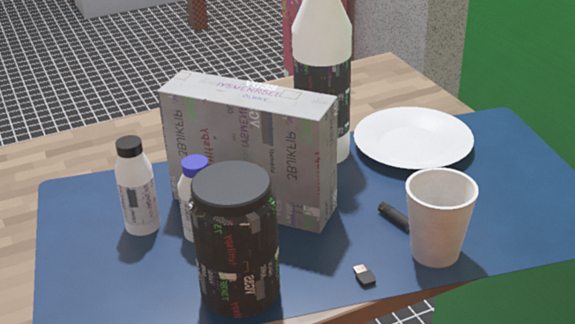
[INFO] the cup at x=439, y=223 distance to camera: 78.8 centimeters
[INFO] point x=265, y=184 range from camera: 72.2 centimeters
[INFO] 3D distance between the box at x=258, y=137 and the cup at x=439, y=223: 22.6 centimeters
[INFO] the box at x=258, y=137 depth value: 84.9 centimeters
